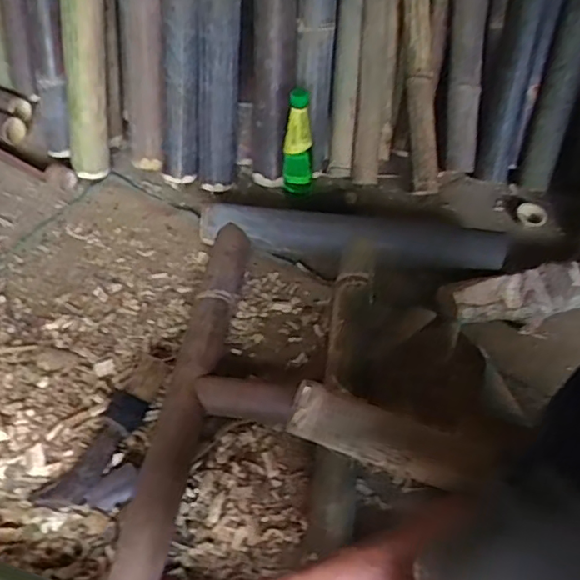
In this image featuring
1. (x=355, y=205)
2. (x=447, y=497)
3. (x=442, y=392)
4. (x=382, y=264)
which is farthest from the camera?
(x=355, y=205)

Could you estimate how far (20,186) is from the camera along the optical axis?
110.9 cm

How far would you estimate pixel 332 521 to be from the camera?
67.0 cm

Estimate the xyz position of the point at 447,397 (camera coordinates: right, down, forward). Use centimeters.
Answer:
(22.3, 15.2, 83.7)

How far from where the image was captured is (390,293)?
980 mm

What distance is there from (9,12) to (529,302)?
110.6cm

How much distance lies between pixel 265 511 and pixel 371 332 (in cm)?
29.2

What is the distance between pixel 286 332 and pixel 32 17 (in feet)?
2.444

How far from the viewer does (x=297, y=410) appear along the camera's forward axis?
2.261 ft

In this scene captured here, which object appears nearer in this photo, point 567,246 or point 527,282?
point 527,282

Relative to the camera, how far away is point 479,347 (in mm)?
897

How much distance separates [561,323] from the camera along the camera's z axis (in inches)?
36.13

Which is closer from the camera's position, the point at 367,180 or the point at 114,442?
the point at 114,442

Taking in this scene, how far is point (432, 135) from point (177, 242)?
49.9cm

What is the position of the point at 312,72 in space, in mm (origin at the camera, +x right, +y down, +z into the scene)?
(40, -377, 1027)

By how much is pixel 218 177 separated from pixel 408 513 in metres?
0.664

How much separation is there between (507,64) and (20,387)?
3.203ft

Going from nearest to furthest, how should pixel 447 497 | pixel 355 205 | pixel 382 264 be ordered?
pixel 447 497 < pixel 382 264 < pixel 355 205

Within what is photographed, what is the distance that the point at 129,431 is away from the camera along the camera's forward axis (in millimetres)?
801

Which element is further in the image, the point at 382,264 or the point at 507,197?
the point at 507,197

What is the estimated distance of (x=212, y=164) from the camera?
3.562ft

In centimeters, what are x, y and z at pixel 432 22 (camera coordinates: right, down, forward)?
(26.7, -50.0, 110.8)

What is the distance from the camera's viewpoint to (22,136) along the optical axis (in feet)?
3.921
